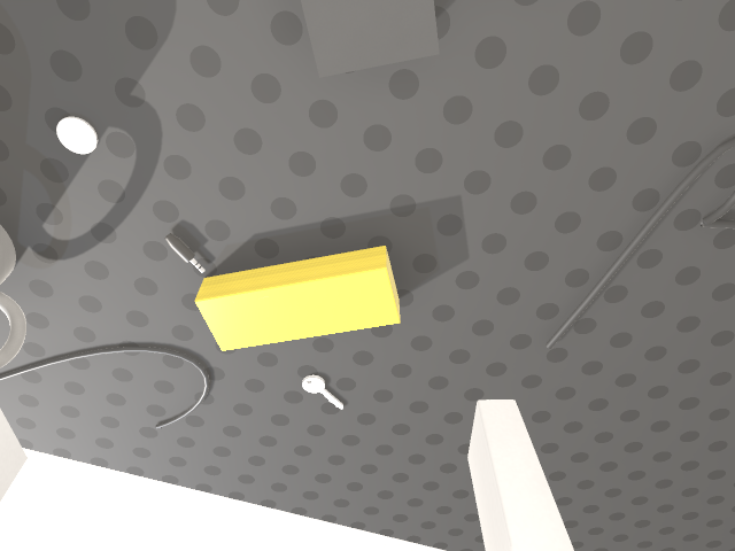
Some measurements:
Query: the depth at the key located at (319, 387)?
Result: roughly 46.7 centimeters
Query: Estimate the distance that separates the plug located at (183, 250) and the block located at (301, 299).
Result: roughly 9.0 centimeters
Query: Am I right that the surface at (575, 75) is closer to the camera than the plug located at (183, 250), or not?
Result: yes
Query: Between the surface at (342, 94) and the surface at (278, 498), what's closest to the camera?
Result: the surface at (342, 94)
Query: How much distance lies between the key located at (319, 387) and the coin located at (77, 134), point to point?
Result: roughly 26.8 centimeters
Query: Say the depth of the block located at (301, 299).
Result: roughly 37.4 centimeters
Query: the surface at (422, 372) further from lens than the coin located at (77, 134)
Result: yes
